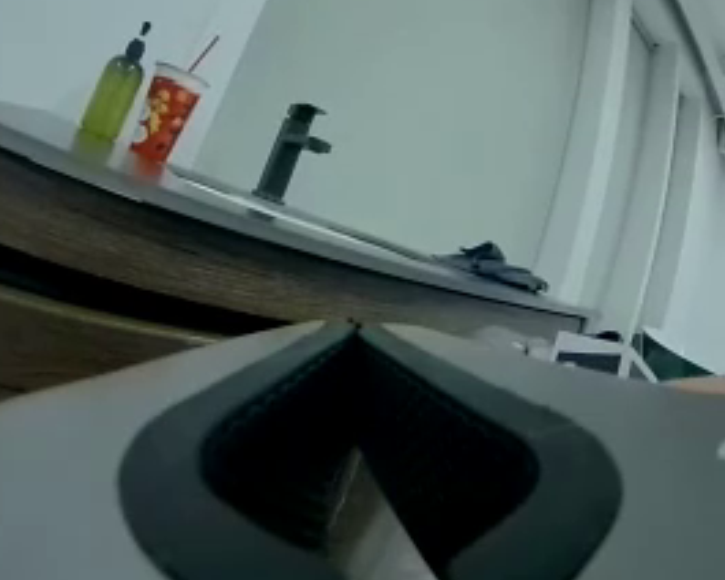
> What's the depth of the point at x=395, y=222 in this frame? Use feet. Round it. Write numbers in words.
Four feet
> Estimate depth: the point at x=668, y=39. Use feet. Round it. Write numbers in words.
Seven feet
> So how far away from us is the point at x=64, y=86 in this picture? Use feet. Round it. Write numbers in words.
Two feet
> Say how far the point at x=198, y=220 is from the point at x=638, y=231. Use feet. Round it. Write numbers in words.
Ten feet
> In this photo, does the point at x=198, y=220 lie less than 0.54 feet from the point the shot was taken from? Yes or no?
No
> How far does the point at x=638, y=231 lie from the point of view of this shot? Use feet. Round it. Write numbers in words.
Eight feet
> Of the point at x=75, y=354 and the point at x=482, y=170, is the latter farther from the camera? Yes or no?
Yes
